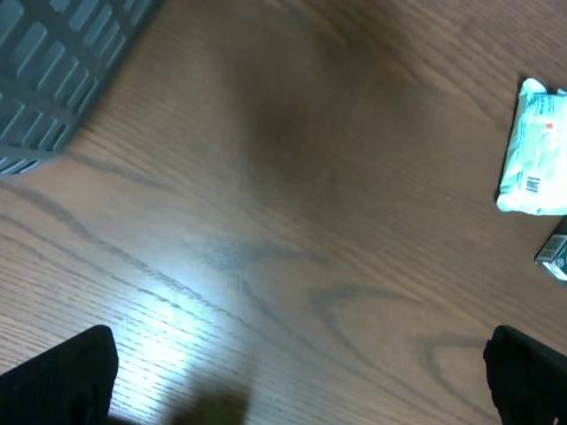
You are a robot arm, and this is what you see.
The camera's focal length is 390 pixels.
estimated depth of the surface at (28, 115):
0.229m
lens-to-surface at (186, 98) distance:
0.326m
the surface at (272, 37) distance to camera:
0.333m
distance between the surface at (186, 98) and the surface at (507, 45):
0.306m
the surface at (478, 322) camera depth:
0.359m
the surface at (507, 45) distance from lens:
0.358m
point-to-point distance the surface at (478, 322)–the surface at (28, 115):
0.396m
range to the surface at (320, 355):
0.342m
